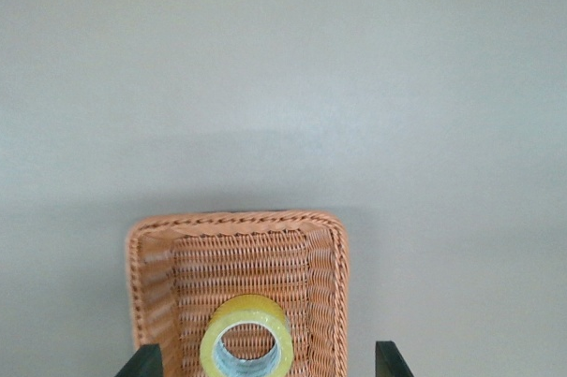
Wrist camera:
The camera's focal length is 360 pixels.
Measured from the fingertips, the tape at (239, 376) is 32.1 centimetres away.
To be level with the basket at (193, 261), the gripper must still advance 29.0 centimetres.
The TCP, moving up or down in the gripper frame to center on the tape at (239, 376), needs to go 17.1 centimetres down.
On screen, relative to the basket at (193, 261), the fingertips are lower.
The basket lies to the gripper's left.
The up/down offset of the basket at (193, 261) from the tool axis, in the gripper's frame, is 3.0 centimetres down.
